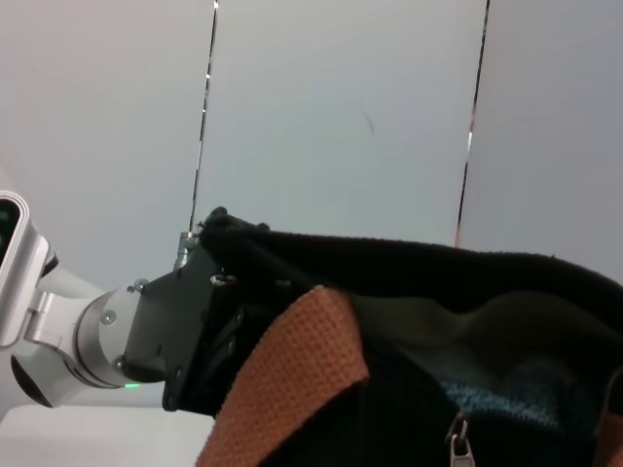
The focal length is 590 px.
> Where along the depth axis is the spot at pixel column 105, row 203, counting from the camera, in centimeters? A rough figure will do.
76
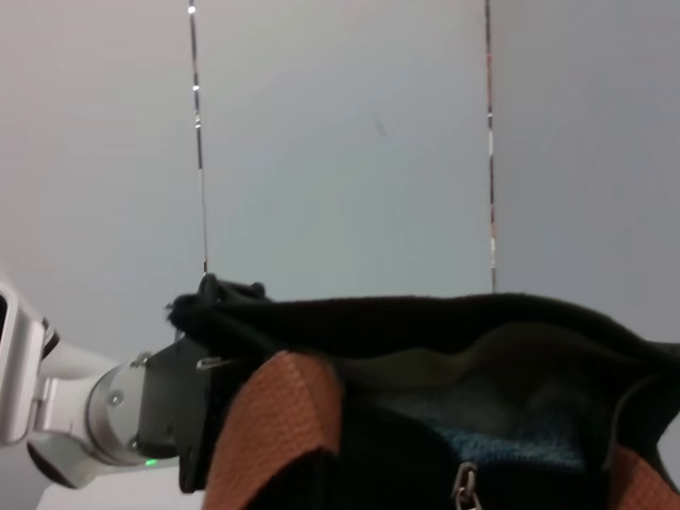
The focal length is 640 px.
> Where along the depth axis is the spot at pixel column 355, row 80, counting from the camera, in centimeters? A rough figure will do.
83
